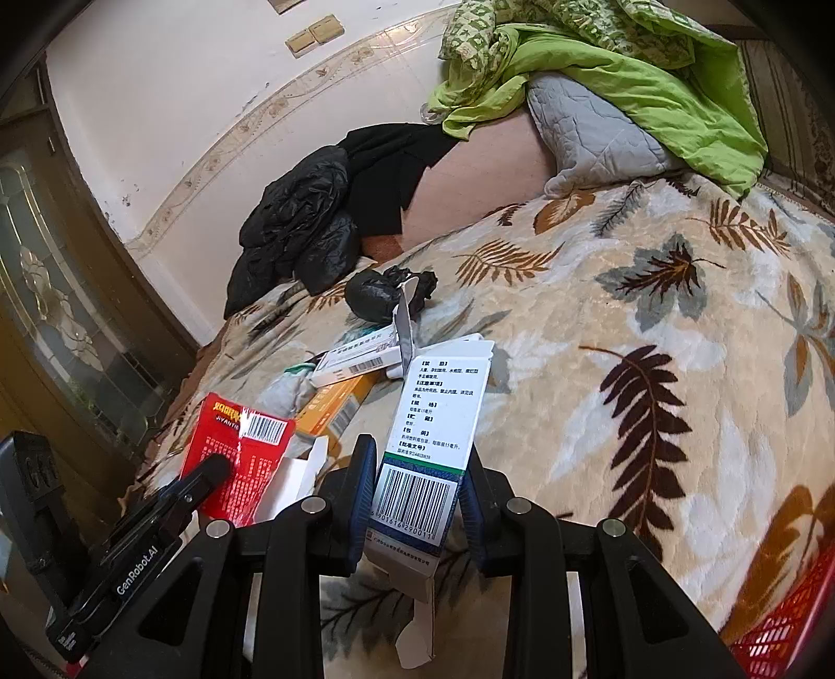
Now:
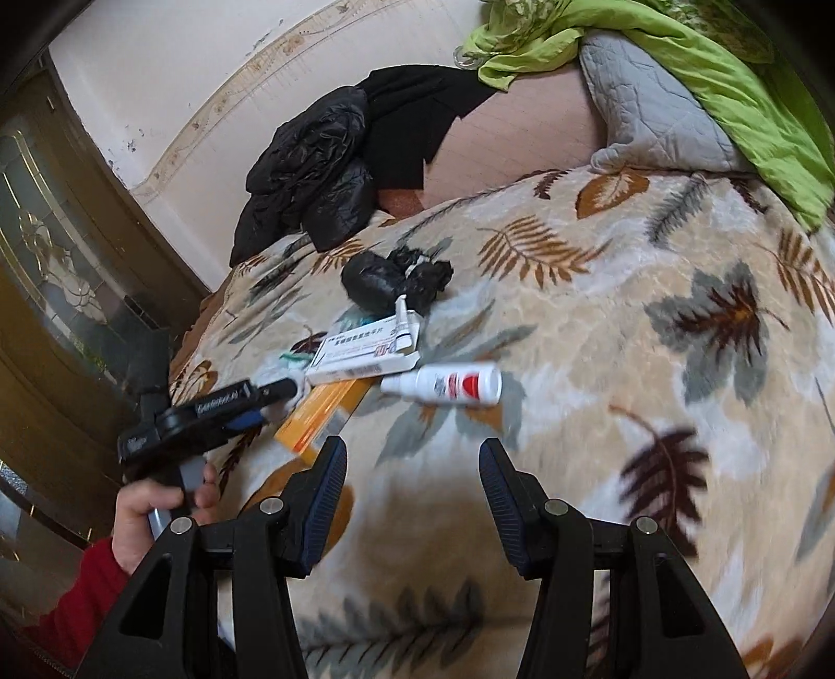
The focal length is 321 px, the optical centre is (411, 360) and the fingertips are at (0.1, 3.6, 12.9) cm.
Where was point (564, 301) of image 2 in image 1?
[531, 291]
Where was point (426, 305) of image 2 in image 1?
[417, 312]
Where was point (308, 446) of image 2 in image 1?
[325, 428]
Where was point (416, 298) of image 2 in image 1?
[408, 305]
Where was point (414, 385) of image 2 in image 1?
[415, 366]
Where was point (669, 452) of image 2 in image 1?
[637, 364]
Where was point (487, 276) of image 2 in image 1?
[464, 286]
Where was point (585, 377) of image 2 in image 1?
[555, 334]
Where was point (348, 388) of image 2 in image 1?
[356, 381]
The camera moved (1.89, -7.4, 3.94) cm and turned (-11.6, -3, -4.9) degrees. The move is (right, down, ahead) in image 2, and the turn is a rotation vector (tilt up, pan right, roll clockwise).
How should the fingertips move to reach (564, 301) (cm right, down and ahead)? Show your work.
Same point in image 1: (531, 291)
Lens distortion: small
Corrected for the turn = (531, 291) rotated by (11.6, 3, 4.9) degrees = (568, 229)
Parallax in y = 229 - 301 = -72 px
Pixels from centre = 229 - 360 = -131 px
Depth = (focal length * move down - pixels from centre * move ahead) / parallax = (321 * (-7.4) - (-131) * 3.94) / (-72) = (-2375.4 - (-516.14)) / (-72) = -1859.26 / (-72) = 25.8 cm
Right of the camera: about 13.6 cm
Down from the camera: about -5.2 cm
Offset = (right, down, depth) - fingertips = (13.6, -5.2, 25.8) - (0.1, 3.6, 12.9) = (13.5, -8.8, 12.9) cm
Would the fingertips close on that exact spot? no
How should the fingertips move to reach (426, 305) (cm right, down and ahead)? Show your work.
Same point in image 1: (417, 312)
Lens distortion: small
Corrected for the turn = (417, 312) rotated by (11.6, 3, 4.9) degrees = (442, 244)
Parallax in y = 244 - 305 = -61 px
Pixels from centre = 244 - 360 = -116 px
Depth = (focal length * move down - pixels from centre * move ahead) / parallax = (321 * (-7.4) - (-116) * 3.94) / (-61) = (-2375.4 - (-457.04)) / (-61) = -1918.36 / (-61) = 31.4 cm
Right of the camera = (x - centre x) * depth / focal length = (426 - 411) * 31.4 / 321 = 1.5 cm
Down from the camera = (y - centre y) * depth / focal length = (305 - 360) * 31.4 / 321 = -5.4 cm
Offset = (right, down, depth) - fingertips = (1.5, -5.4, 31.4) - (0.1, 3.6, 12.9) = (1.4, -9.0, 18.5) cm
Would the fingertips close on that exact spot? no
